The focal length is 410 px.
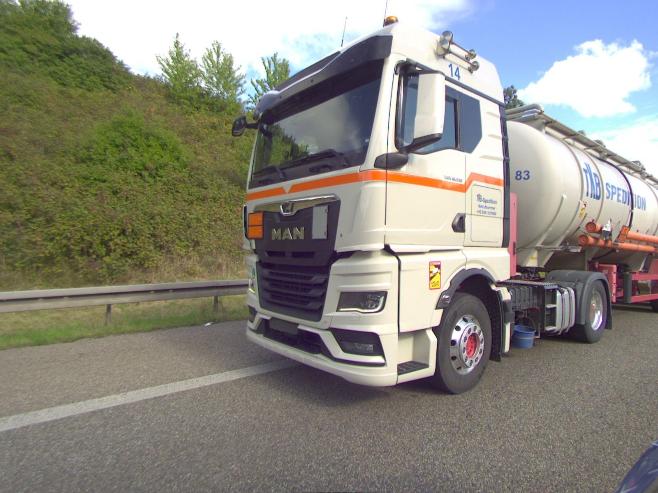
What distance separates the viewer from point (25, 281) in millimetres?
9581

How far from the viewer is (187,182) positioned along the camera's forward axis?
551 inches

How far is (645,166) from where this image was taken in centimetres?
1031

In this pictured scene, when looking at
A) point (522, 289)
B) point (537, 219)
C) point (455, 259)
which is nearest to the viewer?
point (455, 259)

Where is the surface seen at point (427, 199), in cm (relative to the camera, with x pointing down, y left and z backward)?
(-41, -90, -367)

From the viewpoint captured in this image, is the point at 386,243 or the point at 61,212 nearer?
the point at 386,243

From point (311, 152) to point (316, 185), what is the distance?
447 mm

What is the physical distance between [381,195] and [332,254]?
709mm

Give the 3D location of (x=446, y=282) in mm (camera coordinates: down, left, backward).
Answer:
(326, -1100, -3803)

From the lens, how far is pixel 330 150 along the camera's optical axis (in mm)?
3671

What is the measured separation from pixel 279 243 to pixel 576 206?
190 inches

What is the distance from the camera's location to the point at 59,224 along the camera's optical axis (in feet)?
33.1

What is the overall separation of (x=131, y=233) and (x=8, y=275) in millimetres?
2668

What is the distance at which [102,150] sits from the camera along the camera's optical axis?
1391 cm

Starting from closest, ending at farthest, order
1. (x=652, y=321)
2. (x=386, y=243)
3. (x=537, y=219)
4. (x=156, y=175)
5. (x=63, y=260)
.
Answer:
(x=386, y=243)
(x=537, y=219)
(x=652, y=321)
(x=63, y=260)
(x=156, y=175)

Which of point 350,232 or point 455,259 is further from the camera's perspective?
point 455,259

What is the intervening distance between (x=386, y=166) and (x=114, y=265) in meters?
9.39

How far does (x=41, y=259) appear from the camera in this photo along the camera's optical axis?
384 inches

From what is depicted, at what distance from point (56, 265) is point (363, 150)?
31.2ft

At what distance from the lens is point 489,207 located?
433 cm

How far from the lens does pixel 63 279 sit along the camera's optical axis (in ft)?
32.5

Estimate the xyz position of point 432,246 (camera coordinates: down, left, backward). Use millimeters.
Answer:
(-2, -951, -3727)
